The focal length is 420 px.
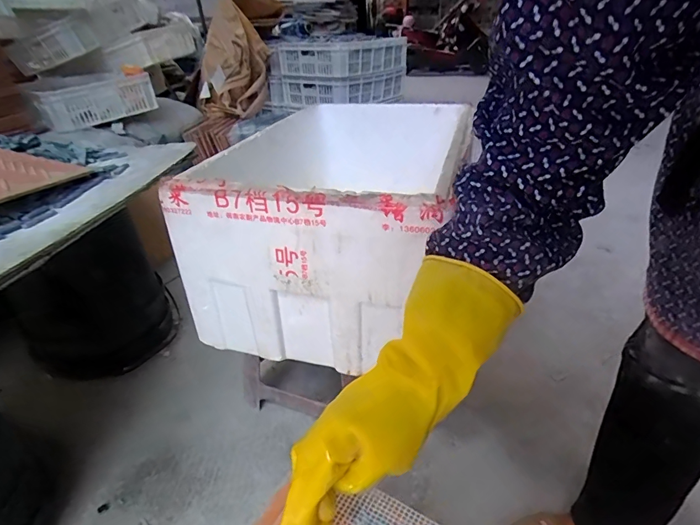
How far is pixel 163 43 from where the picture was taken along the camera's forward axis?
223.1 centimetres

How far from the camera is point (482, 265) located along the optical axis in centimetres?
32.7

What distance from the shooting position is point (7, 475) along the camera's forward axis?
58.8 centimetres

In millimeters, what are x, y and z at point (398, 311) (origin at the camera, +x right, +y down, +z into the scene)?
(57, 58, 489)

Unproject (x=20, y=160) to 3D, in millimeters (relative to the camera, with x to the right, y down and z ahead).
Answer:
(-600, -186, 752)

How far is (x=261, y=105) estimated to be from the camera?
2434 millimetres

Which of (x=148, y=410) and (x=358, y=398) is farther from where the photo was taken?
(x=148, y=410)

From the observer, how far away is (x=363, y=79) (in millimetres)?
2041

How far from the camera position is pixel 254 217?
0.47 m

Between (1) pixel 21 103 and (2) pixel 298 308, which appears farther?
(1) pixel 21 103

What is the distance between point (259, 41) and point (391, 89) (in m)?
0.71

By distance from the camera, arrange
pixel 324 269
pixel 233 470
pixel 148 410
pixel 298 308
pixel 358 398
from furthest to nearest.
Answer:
pixel 148 410 → pixel 233 470 → pixel 298 308 → pixel 324 269 → pixel 358 398

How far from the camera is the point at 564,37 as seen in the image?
23.0cm

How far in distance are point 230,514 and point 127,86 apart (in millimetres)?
1759

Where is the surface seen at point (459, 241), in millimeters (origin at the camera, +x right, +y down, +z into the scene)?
(88, -17, 334)

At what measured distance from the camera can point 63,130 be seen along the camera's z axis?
1485 millimetres

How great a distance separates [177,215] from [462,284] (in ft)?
1.17

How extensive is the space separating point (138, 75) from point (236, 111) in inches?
25.09

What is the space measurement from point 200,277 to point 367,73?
1800mm

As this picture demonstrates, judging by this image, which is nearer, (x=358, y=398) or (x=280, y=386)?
(x=358, y=398)

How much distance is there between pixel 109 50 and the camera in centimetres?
201.5

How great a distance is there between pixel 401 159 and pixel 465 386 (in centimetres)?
74.4

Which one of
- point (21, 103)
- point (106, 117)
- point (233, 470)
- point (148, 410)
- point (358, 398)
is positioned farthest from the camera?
point (106, 117)
